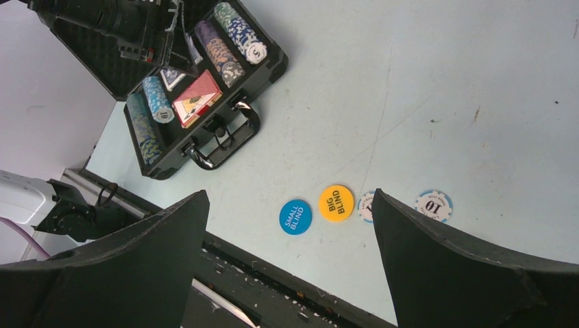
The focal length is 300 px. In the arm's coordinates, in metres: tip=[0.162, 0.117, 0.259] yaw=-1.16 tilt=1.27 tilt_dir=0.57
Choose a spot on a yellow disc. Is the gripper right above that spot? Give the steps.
Yellow disc: pixel (336, 202)
Where the gripper would land: (385, 238)
Error right in the image ≈ -0.059 m
Error up in the image ≈ 0.051 m
Image right, in the arm's axes = (cos(yaw), sin(yaw)) = (cos(-1.16), sin(-1.16)) = (0.399, -0.917)
Image up, in the arm's axes = (-sin(yaw), cos(yaw)) = (0.917, 0.399)
Move = error right × image right + error up × image up = -0.059 × (0.399, -0.917) + 0.051 × (0.917, 0.399) = (0.023, 0.074) m
New position = tip + move = (0.162, 0.117) + (0.023, 0.074) = (0.185, 0.191) m
Length of the move = √(0.023² + 0.074²) = 0.077 m
Lined up (within 0.02 m)? 0.077 ≥ 0.02, so no
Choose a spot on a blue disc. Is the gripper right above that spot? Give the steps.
Blue disc: pixel (295, 216)
Where the gripper would land: (385, 238)
Error right in the image ≈ -0.121 m
Error up in the image ≈ 0.037 m
Image right, in the arm's axes = (cos(yaw), sin(yaw)) = (cos(-1.16), sin(-1.16)) = (0.399, -0.917)
Image up, in the arm's axes = (-sin(yaw), cos(yaw)) = (0.917, 0.399)
Move = error right × image right + error up × image up = -0.121 × (0.399, -0.917) + 0.037 × (0.917, 0.399) = (-0.014, 0.126) m
New position = tip + move = (0.162, 0.117) + (-0.014, 0.126) = (0.148, 0.243) m
Length of the move = √((-0.014)² + 0.126²) = 0.127 m
Lined up (within 0.02 m)? 0.127 ≥ 0.02, so no
